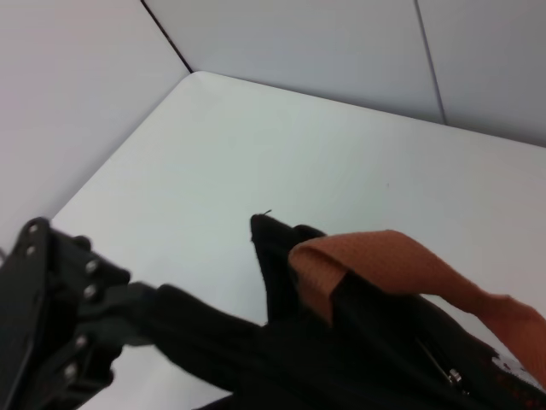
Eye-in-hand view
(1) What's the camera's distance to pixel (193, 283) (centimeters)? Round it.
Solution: Approximately 52 centimeters
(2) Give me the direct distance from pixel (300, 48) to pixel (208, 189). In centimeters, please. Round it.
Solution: Approximately 19 centimeters
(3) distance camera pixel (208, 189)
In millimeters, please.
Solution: Approximately 594 millimeters
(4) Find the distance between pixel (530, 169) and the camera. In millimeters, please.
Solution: Approximately 433 millimeters
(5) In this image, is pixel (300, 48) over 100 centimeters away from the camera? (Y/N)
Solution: N
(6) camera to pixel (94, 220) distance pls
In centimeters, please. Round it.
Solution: Approximately 65 centimeters
